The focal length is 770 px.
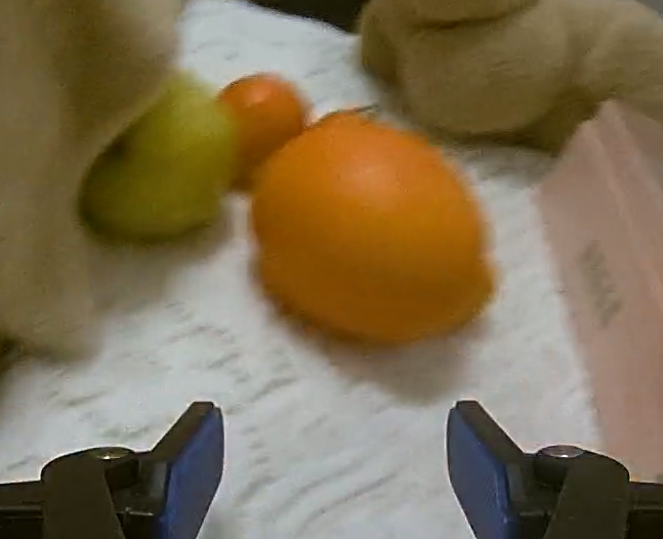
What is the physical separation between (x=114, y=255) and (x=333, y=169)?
0.258 feet

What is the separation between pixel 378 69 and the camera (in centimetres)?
42.8

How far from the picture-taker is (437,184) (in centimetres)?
23.6

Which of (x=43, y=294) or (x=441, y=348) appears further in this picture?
(x=441, y=348)

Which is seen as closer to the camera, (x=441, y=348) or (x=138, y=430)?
(x=138, y=430)

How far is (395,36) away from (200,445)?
31.0 cm

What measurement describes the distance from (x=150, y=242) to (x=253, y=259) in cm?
3.7

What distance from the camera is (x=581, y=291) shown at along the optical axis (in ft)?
1.06

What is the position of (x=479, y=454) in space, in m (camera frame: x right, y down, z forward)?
(0.024, 0.030, 0.121)

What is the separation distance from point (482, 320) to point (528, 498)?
197 millimetres

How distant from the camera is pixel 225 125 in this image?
9.91 inches

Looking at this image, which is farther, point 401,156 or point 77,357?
point 401,156

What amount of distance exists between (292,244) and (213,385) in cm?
4.9

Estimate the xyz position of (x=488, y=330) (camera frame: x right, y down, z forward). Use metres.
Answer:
(0.061, 0.024, 0.296)

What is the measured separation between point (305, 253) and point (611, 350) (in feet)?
0.44

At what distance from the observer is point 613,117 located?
1.134ft

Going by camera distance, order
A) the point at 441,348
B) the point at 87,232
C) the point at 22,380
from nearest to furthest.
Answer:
the point at 22,380, the point at 87,232, the point at 441,348

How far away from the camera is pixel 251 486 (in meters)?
0.20

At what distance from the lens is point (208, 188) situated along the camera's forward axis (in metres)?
0.25

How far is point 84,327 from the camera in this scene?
0.21 meters

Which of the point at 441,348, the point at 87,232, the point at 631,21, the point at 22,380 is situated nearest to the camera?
the point at 22,380

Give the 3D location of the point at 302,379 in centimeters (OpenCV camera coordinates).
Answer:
(-0.9, 3.4, 23.8)

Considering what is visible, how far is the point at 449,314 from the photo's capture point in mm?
241
